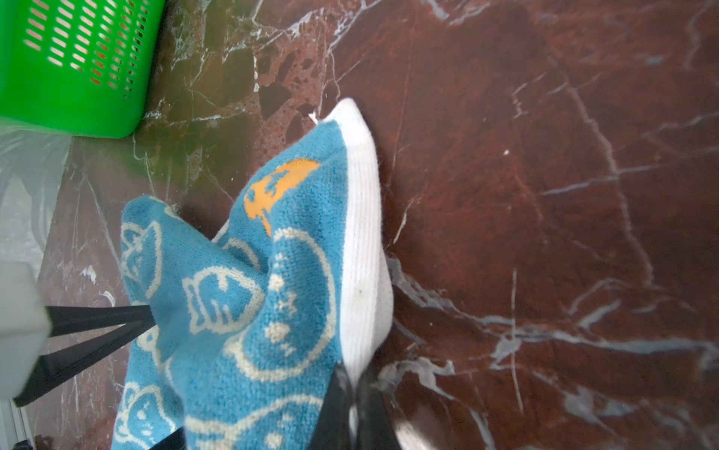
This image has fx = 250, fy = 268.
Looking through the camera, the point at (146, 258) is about 16.3 cm away.
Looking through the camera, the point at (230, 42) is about 20.1 cm away.
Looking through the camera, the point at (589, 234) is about 8.2 cm away.
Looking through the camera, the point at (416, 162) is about 11.4 cm away.
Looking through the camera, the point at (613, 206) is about 8.0 cm away.
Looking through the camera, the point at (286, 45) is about 16.7 cm away.
